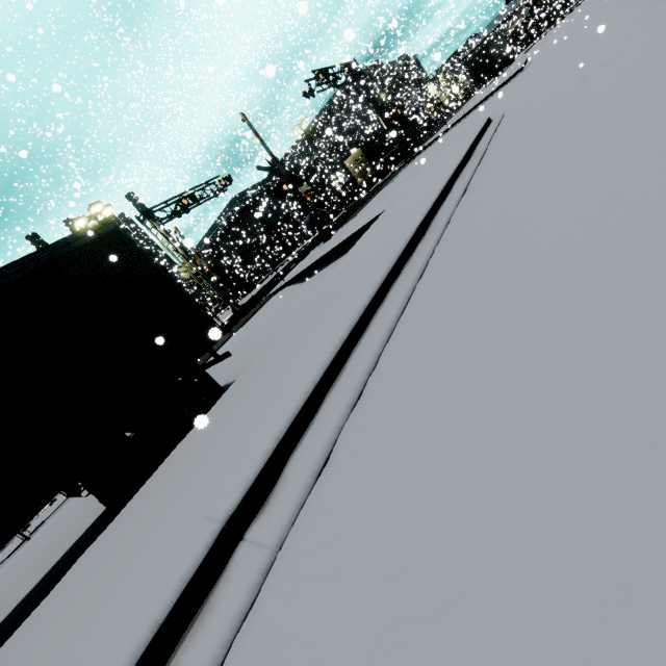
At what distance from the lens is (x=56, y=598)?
3.32 m

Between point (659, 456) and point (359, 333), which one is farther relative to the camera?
point (359, 333)

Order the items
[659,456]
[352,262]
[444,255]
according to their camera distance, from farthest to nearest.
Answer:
[352,262] > [444,255] > [659,456]

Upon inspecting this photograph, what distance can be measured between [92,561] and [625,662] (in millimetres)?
4458

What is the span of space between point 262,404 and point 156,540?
149cm

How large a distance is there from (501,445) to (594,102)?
20.9ft

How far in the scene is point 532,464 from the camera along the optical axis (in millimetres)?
1459

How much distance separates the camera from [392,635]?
1.30 metres

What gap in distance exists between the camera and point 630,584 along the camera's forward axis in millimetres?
987

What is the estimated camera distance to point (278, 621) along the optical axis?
67.0 inches

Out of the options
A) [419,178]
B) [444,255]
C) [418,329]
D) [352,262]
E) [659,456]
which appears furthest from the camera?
[419,178]

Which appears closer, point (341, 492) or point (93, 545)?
point (341, 492)

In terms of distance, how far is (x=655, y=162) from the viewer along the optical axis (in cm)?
266

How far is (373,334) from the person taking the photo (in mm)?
3629

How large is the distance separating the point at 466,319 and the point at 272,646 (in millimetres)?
2429

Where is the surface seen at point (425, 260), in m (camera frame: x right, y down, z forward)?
(1.24, -0.97, 4.48)

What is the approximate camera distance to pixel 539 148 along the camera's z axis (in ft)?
17.3

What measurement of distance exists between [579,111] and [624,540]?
678 centimetres

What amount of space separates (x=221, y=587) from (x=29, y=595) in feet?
21.6

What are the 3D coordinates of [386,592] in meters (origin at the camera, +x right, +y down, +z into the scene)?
(0.23, 1.13, 1.45)

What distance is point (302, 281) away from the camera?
14805 millimetres

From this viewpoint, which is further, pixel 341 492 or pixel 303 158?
pixel 303 158

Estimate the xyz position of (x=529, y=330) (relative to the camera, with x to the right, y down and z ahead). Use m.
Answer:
(1.26, -0.02, 2.14)
